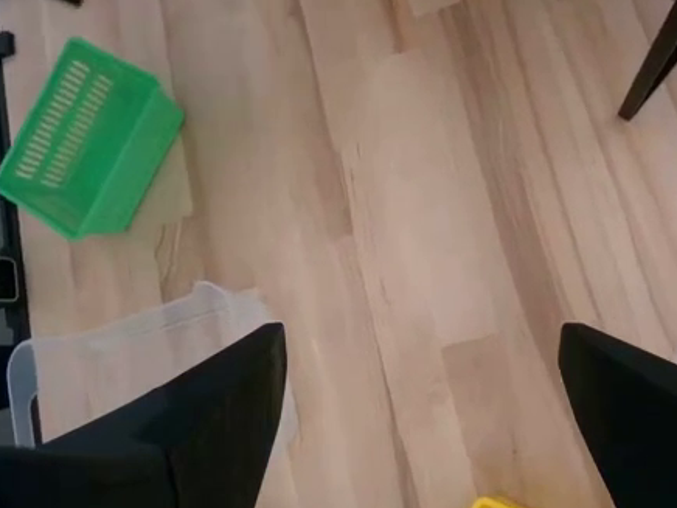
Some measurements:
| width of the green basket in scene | 120 millimetres |
